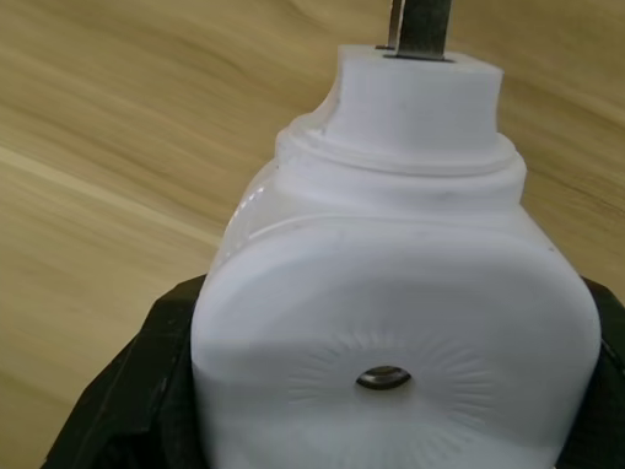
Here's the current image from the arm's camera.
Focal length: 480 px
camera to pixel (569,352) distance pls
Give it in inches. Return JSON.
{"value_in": 2.5}
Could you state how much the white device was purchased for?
The purchase price of the device cannot be determined from the photo.
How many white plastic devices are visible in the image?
There is one white plastic device visible.
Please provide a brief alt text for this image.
A white plastic plug-in device with a metal prong is seen close up against a surface with a wood-grain pattern.
